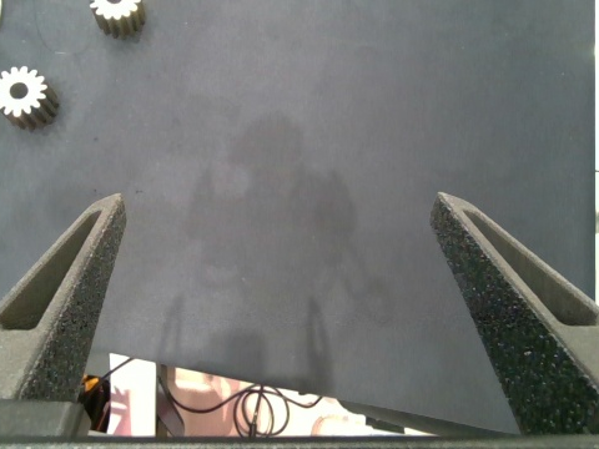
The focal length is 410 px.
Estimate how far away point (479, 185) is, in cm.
33.8
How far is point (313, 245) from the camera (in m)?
0.32
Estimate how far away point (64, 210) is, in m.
0.32
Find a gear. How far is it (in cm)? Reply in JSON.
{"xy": [24, 99], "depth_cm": 30.7}
